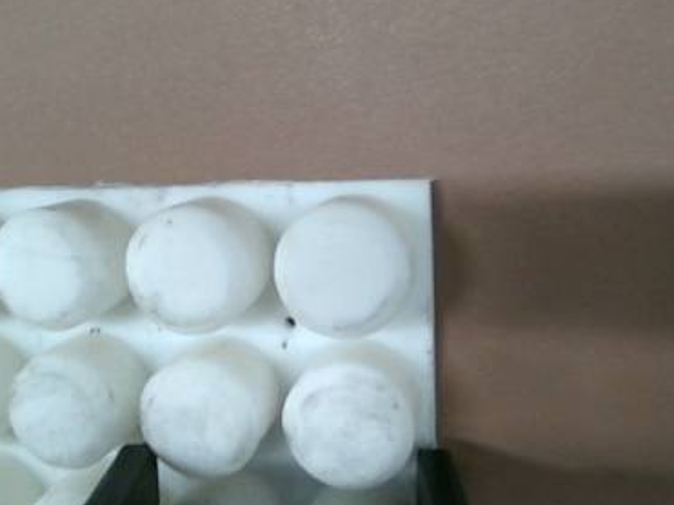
- What depth would a depth sensor at the camera report for the surface at (527, 398)?
- Around 153 millimeters.
- The surface at (108, 2) and the surface at (155, 371): distance?
- Estimated: 86 millimeters.
- Find the distance between the surface at (609, 444) and the camera.
- About 150 millimeters from the camera.
- Is the surface at (404, 453) further away from the camera than the surface at (155, 371)? Reply YES or NO.
- NO.
- How far back from the lens is the surface at (108, 2)?
- About 162 millimeters from the camera.
- I'm checking: the surface at (487, 364) further than 370 millimeters from the camera? Reply YES or NO.
- NO.
- What is the true 3D distance from the surface at (487, 364) to the surface at (404, 453)?
- I'd say 29 millimeters.
